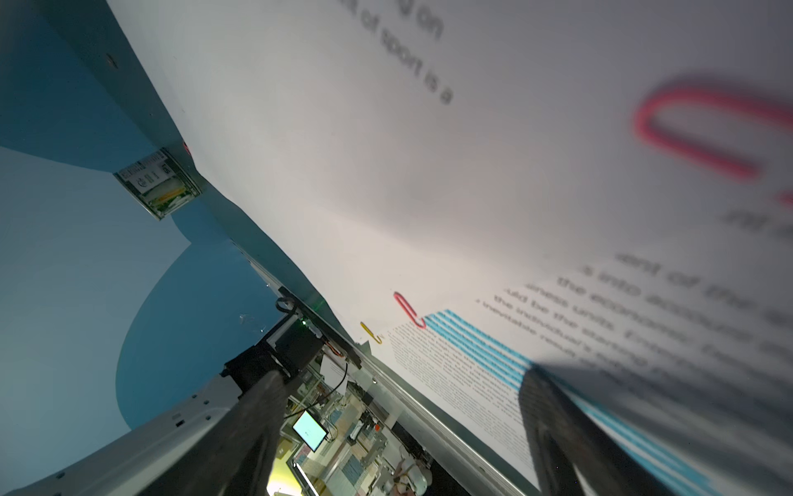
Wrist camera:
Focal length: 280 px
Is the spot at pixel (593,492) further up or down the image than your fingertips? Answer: Down.
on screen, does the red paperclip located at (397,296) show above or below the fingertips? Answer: Above.
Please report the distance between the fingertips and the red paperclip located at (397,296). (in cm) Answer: 4.5 centimetres.
